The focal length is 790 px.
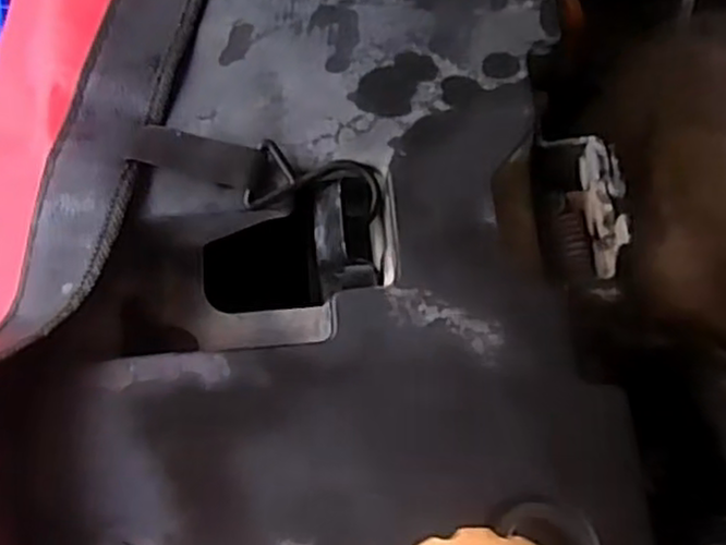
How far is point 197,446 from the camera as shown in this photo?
0.921 feet

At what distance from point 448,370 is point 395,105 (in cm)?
10.7

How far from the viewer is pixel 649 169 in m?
0.56

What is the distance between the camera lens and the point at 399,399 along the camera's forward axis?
28.5 cm

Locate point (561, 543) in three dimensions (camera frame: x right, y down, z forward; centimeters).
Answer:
(6.4, 8.9, 27.0)

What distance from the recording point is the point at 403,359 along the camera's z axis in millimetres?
289

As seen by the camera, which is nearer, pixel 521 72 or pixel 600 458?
pixel 600 458

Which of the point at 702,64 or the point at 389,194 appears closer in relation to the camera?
the point at 389,194

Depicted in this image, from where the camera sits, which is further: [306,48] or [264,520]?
[306,48]

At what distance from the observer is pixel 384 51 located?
324mm

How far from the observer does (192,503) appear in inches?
10.87

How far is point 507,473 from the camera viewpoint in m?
0.28

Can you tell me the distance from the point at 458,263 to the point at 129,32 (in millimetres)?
168

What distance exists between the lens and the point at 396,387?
287 millimetres

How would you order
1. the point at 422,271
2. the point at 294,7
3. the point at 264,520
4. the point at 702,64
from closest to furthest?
the point at 264,520 < the point at 422,271 < the point at 294,7 < the point at 702,64

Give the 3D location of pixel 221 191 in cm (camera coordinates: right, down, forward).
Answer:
(-5.7, -3.2, 31.0)

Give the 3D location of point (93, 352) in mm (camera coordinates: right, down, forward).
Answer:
(-106, 31, 301)

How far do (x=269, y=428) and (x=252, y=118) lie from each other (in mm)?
124

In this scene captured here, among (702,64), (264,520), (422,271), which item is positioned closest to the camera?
(264,520)

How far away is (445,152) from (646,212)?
0.30 metres

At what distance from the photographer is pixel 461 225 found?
0.30 m

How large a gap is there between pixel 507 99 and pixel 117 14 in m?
0.17

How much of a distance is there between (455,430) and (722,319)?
1.113 feet
